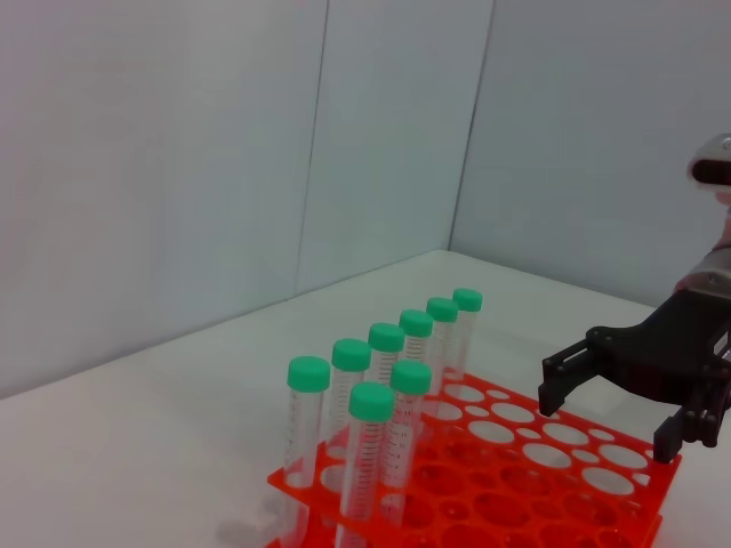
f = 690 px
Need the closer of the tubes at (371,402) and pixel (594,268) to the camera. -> the tubes at (371,402)
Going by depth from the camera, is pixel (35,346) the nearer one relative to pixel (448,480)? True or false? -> false
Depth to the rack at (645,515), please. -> 39.5 centimetres
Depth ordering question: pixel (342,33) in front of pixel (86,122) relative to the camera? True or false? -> false
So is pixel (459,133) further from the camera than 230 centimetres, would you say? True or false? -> false
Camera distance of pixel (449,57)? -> 87.7 centimetres
